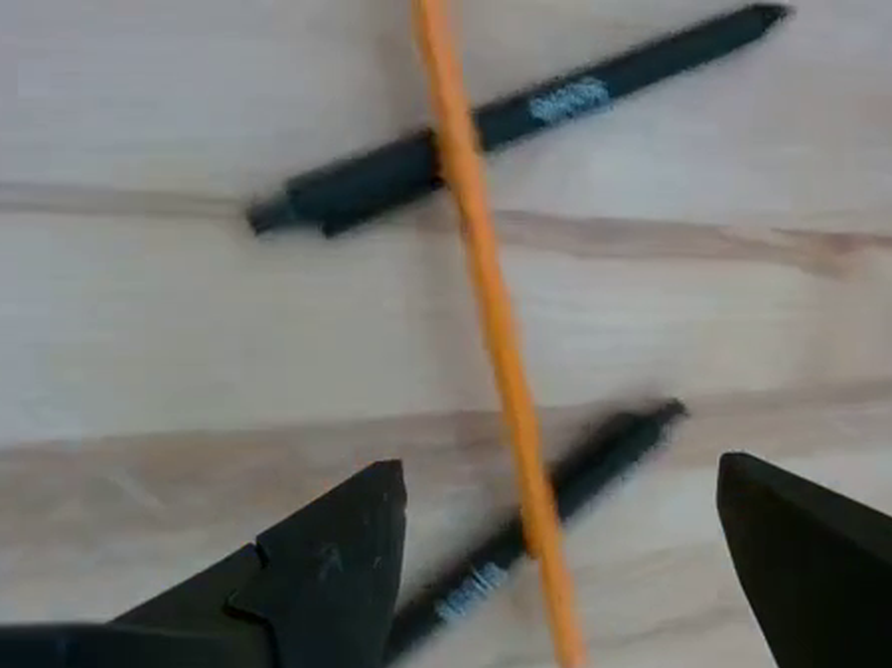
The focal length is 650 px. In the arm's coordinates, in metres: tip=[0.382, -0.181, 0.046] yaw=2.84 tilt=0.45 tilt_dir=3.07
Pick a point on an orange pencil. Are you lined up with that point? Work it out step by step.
Orange pencil: pixel (491, 329)
Where the gripper would land: (458, 400)
Offset right in the image ≈ 0.004 m
Offset up in the image ≈ 0.019 m
Image right, in the arm's axes = (cos(yaw), sin(yaw)) = (cos(2.84), sin(2.84)) = (-0.955, 0.297)
Image up, in the arm's axes = (-sin(yaw), cos(yaw)) = (-0.297, -0.955)
Move = offset right · image right + offset up · image up = 0.004 · (-0.955, 0.297) + 0.019 · (-0.297, -0.955) = (-0.009, -0.017) m
Target = tip + move = (0.382, -0.181) + (-0.009, -0.017) = (0.373, -0.198) m
Length of the move = √((-0.009)² + (-0.017)²) = 0.019 m
Lined up (within 0.02 m)? 0.019 < 0.02, so yes
